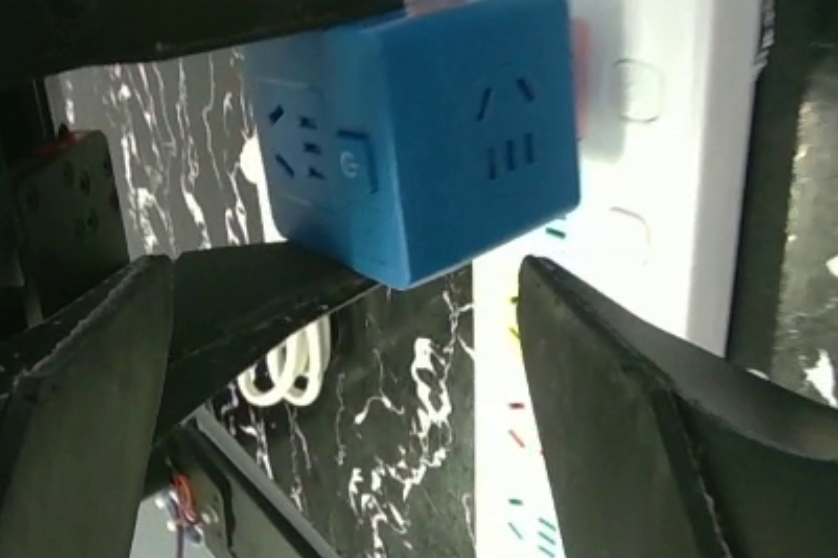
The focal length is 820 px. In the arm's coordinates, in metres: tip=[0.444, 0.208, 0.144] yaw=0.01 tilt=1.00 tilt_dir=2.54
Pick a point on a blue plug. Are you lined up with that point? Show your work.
Blue plug: pixel (429, 155)
Spot straight below the gripper: (661, 147)
Error right in the image ≈ -0.014 m
Error up in the image ≈ 0.010 m
Image right, in the arm's axes = (cos(yaw), sin(yaw)) = (cos(0.01), sin(0.01)) = (1.000, 0.010)
Image up, in the arm's axes = (-sin(yaw), cos(yaw)) = (-0.010, 1.000)
Move = error right × image right + error up × image up = -0.014 × (1.000, 0.010) + 0.010 × (-0.010, 1.000) = (-0.014, 0.010) m
Target = tip + move = (0.444, 0.208) + (-0.014, 0.010) = (0.430, 0.218) m
Distance to move = √((-0.014)² + 0.010²) = 0.017 m
Lined up (within 0.02 m)? 0.017 < 0.02, so yes
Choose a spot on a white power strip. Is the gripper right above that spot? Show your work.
White power strip: pixel (659, 30)
Spot straight below the gripper: (661, 147)
Error right in the image ≈ -0.004 m
Error up in the image ≈ 0.030 m
Image right, in the arm's axes = (cos(yaw), sin(yaw)) = (cos(0.01), sin(0.01)) = (1.000, 0.010)
Image up, in the arm's axes = (-sin(yaw), cos(yaw)) = (-0.010, 1.000)
Move = error right × image right + error up × image up = -0.004 × (1.000, 0.010) + 0.030 × (-0.010, 1.000) = (-0.004, 0.030) m
Target = tip + move = (0.444, 0.208) + (-0.004, 0.030) = (0.440, 0.238) m
Distance to move = √((-0.004)² + 0.030²) = 0.030 m
Lined up (within 0.02 m)? 0.030 ≥ 0.02, so no
